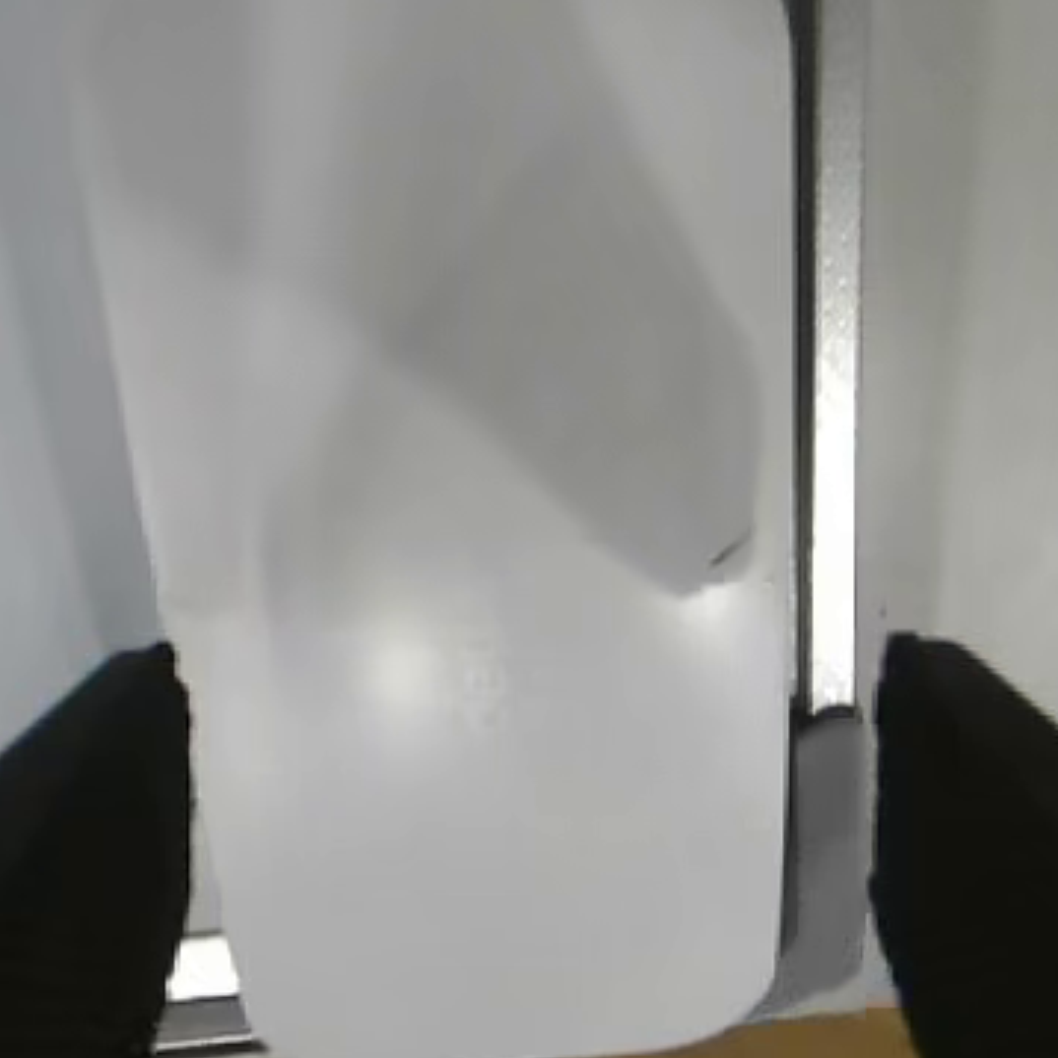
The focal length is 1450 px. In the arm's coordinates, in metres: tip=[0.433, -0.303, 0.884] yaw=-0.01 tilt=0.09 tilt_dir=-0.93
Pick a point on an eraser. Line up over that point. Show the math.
Eraser: pixel (450, 459)
Going straight down, the gripper lands at: (511, 587)
Offset right in the picture ≈ -0.006 m
Offset up in the picture ≈ 0.014 m
Picture right, in the arm's axes = (cos(yaw), sin(yaw)) = (cos(-0.01), sin(-0.01)) = (1.000, -0.010)
Picture up, in the arm's axes = (-sin(yaw), cos(yaw)) = (0.010, 1.000)
Move = offset right × picture right + offset up × picture up = -0.006 × (1.000, -0.010) + 0.014 × (0.010, 1.000) = (-0.006, 0.014) m
New position = tip + move = (0.433, -0.303) + (-0.006, 0.014) = (0.427, -0.289) m
Distance to move = √((-0.006)² + 0.014²) = 0.015 m
Lined up already (within 0.02 m)? 0.015 < 0.02, so yes
